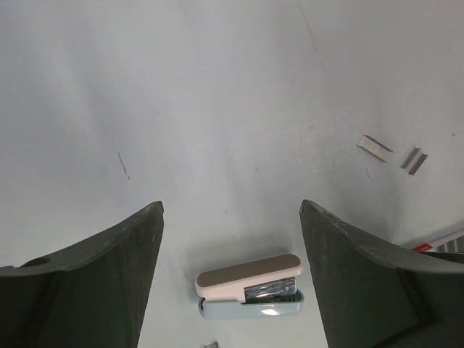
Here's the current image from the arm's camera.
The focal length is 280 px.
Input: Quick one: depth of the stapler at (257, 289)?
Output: 272 mm
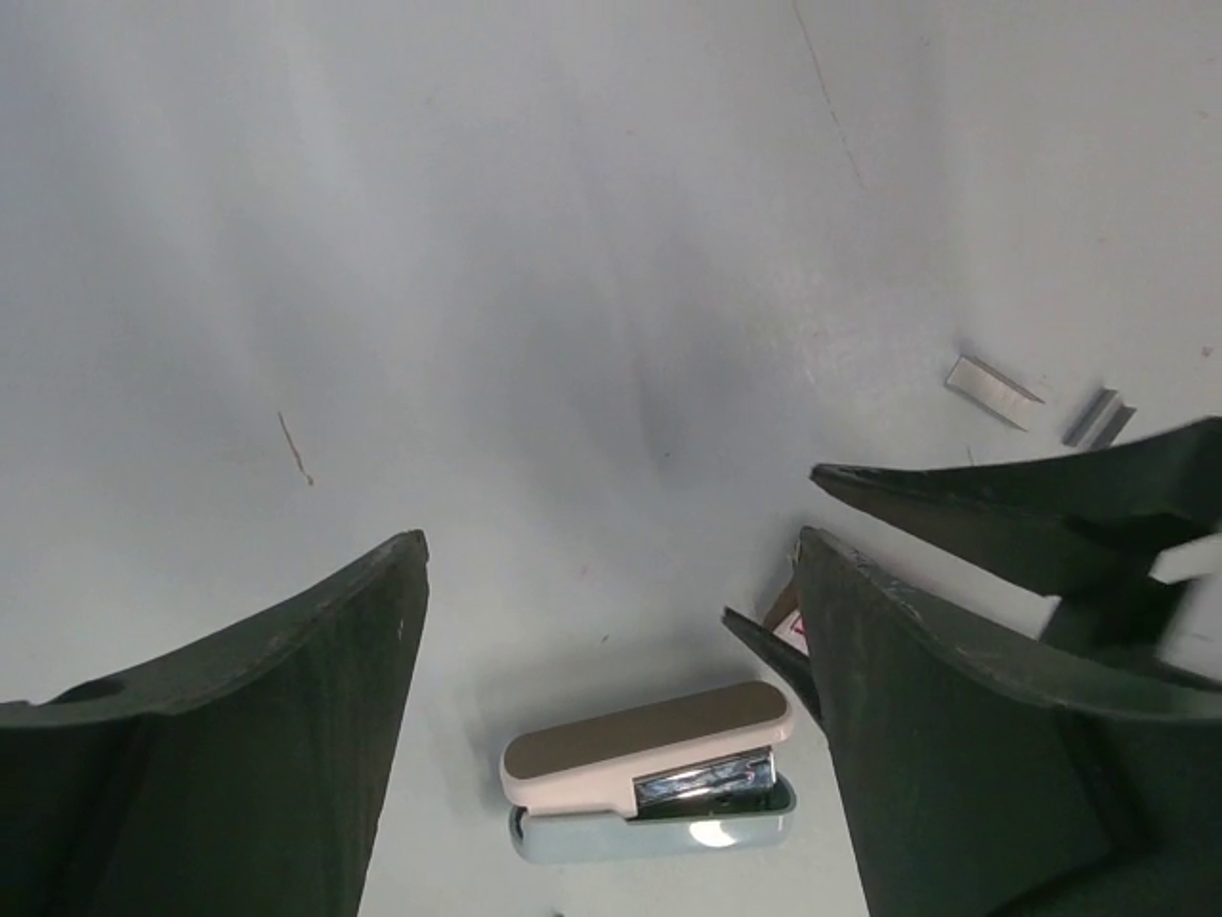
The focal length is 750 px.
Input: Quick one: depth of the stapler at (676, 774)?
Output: 262 mm
